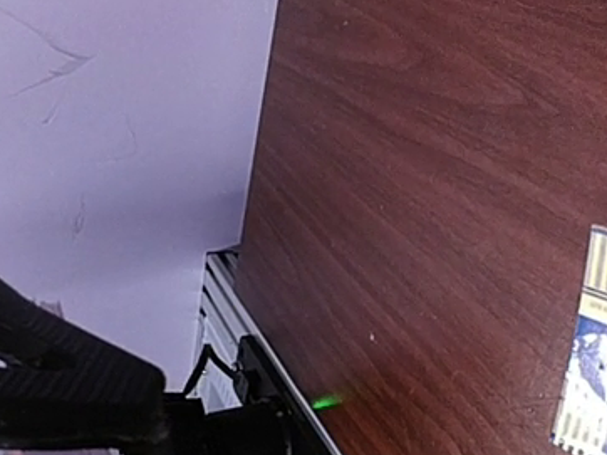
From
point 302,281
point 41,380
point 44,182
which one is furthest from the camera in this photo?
point 44,182

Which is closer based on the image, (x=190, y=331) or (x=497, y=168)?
(x=497, y=168)

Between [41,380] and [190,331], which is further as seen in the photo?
[190,331]

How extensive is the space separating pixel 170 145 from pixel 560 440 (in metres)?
0.411

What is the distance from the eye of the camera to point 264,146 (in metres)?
0.472

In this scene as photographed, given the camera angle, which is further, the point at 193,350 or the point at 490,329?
the point at 193,350

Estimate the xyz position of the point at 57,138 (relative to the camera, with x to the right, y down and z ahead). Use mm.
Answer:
(-212, -82, 463)

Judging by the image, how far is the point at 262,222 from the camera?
1.593 feet

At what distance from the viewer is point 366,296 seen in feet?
1.176

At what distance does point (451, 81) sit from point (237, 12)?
24.9 centimetres

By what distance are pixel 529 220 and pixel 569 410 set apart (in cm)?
8.5

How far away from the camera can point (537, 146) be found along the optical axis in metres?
0.237

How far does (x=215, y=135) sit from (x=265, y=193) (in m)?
0.089

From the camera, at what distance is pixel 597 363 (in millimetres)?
192

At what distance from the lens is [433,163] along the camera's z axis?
29.8 cm

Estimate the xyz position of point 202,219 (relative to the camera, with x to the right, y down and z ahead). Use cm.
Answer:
(-10.2, -0.9, 56.8)

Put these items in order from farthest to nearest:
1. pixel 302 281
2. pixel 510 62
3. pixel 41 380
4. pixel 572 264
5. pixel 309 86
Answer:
pixel 302 281
pixel 309 86
pixel 510 62
pixel 572 264
pixel 41 380

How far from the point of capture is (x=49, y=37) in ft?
1.365

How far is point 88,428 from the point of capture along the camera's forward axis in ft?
0.252

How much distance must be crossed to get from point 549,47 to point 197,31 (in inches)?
12.44

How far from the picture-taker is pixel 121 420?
8.0 centimetres

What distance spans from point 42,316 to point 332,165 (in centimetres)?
30.0

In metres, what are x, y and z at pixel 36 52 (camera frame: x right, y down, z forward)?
(-0.214, -0.148, 0.418)
